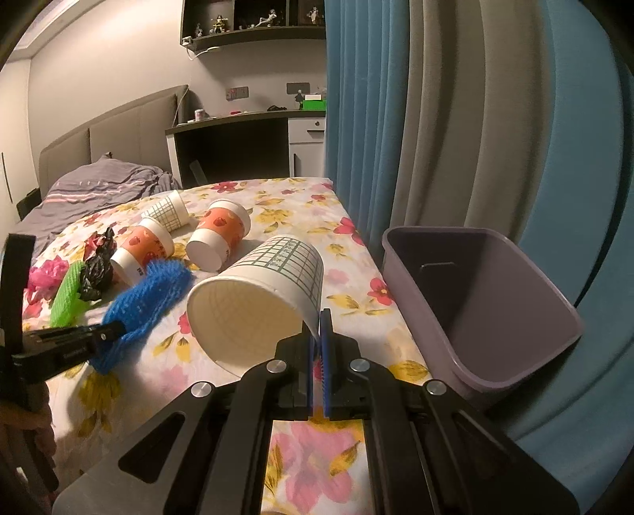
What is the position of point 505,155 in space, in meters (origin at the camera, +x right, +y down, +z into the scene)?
(0.281, -0.156, 0.258)

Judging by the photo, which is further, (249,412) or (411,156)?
(411,156)

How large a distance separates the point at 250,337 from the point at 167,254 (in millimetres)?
236

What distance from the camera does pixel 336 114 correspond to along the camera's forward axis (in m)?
1.005

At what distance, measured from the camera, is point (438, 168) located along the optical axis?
39.2cm

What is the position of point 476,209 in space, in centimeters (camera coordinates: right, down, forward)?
(26.4, -8.4, 33.5)

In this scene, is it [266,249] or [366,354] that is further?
[366,354]

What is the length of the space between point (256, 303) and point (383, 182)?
0.495 m

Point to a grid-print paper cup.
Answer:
(257,293)

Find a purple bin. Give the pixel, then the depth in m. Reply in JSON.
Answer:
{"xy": [495, 317], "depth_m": 0.321}

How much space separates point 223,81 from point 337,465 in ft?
6.707

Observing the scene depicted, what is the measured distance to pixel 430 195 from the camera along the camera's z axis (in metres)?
0.429

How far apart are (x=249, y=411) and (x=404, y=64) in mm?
574

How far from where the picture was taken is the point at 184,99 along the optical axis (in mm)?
1268

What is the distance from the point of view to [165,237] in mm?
281

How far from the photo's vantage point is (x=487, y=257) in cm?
33.5

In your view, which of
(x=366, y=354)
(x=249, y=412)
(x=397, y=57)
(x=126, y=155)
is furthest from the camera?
(x=126, y=155)

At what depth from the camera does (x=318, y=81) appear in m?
1.482

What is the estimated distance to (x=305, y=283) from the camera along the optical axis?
0.116m
